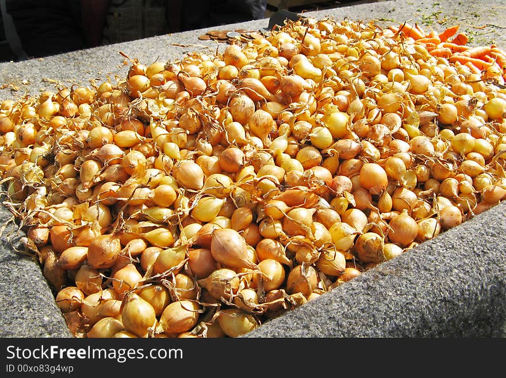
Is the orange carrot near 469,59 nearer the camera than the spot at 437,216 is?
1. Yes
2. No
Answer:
2
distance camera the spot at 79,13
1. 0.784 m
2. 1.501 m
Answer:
2
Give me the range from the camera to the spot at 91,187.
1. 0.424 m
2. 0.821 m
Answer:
2
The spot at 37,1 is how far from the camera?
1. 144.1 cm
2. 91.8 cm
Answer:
1
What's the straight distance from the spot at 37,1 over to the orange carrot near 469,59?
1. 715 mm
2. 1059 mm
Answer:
2
